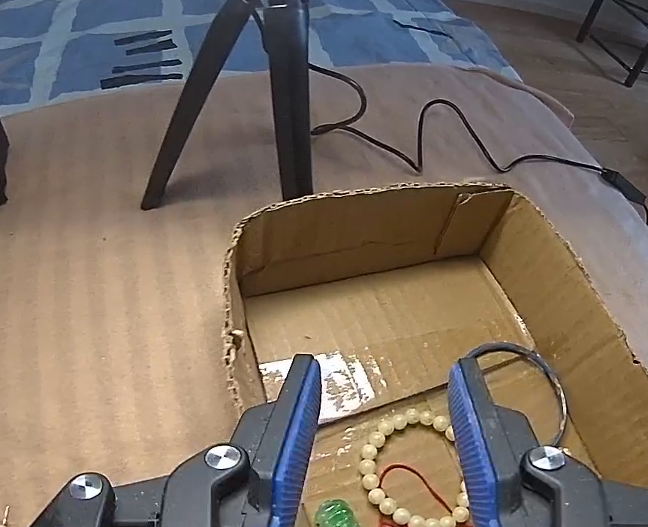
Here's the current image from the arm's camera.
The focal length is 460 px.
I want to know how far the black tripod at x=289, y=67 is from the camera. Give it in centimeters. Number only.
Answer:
20.2
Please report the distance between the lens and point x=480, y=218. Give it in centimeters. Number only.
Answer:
25.9
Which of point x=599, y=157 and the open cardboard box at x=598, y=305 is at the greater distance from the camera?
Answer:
point x=599, y=157
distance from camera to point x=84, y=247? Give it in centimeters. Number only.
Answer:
25.8
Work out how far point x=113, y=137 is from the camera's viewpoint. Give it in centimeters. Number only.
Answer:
31.5
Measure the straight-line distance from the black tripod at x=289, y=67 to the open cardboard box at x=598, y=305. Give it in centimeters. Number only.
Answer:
19.2
